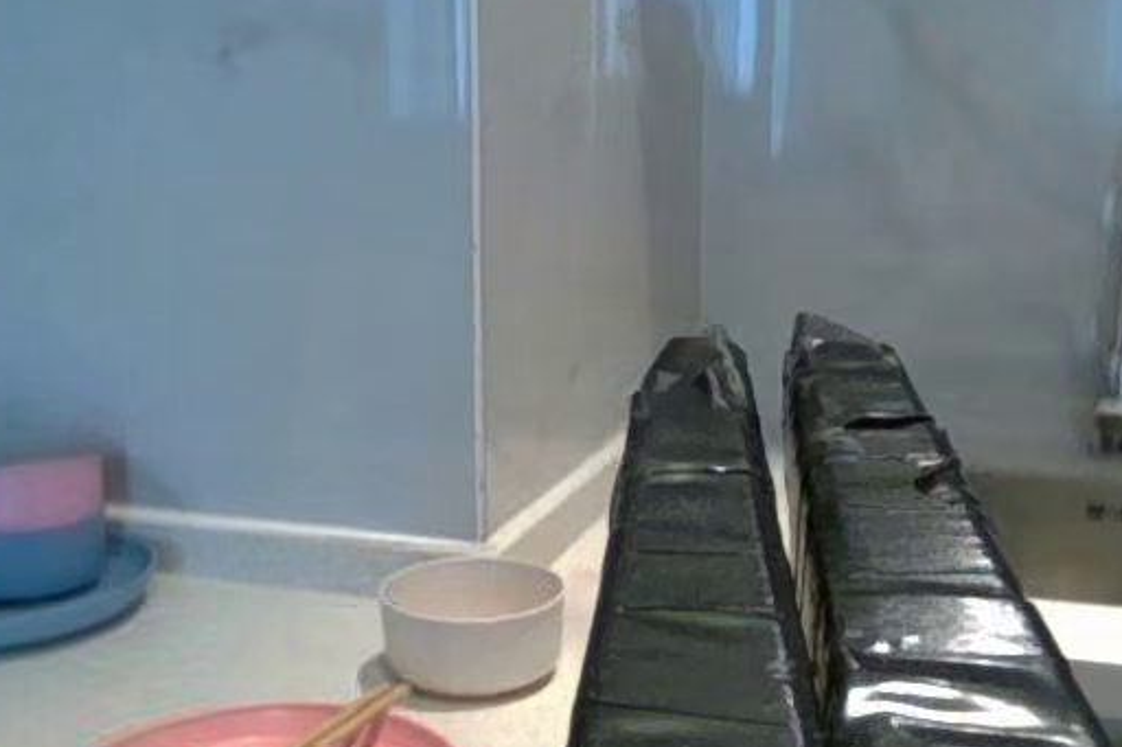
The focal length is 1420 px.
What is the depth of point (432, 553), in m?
0.983
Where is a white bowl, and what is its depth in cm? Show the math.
Pixel: (476, 649)
Endpoints: (384, 626), (562, 626)
Size in pixels = 562 - 384 = 178 px
True size ≈ 10.4 cm
Distance from the camera = focal length * true size / size in pixels = 1420 * 10.4 / 178 = 83.0 cm
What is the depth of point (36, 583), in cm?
94.4
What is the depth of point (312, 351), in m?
0.983
